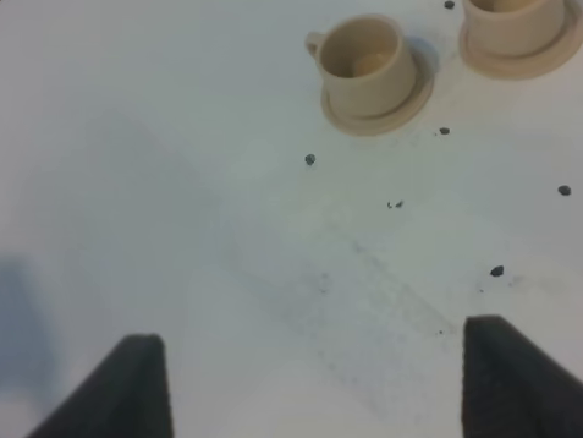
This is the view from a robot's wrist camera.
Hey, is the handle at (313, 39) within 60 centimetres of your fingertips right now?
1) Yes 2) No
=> 1) Yes
